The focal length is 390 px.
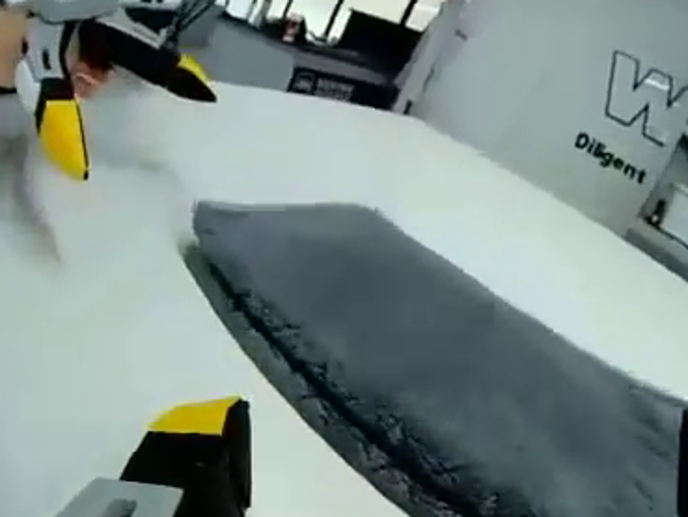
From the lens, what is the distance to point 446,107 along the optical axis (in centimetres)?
255.4

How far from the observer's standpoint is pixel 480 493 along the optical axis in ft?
0.423

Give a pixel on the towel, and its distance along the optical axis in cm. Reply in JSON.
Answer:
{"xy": [454, 383], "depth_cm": 18.1}

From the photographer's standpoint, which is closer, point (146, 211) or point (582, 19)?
point (146, 211)

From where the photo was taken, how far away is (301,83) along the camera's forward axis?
2161 mm

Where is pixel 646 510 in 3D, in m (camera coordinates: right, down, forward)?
(0.123, 0.121, 0.112)

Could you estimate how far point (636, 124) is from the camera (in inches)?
72.73

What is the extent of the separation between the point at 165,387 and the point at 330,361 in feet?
0.262

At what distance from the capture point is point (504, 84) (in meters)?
2.302

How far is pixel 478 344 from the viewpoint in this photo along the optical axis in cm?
21.3

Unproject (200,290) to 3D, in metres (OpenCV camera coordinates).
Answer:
(-0.086, 0.019, 0.222)

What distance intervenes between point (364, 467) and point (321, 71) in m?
2.372

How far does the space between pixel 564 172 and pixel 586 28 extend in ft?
3.351

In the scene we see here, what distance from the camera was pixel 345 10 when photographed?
151.15 inches

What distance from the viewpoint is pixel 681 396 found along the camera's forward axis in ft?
0.842

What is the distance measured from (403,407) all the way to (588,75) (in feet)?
8.729

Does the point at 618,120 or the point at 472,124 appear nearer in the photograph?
the point at 618,120

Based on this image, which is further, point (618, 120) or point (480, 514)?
point (618, 120)
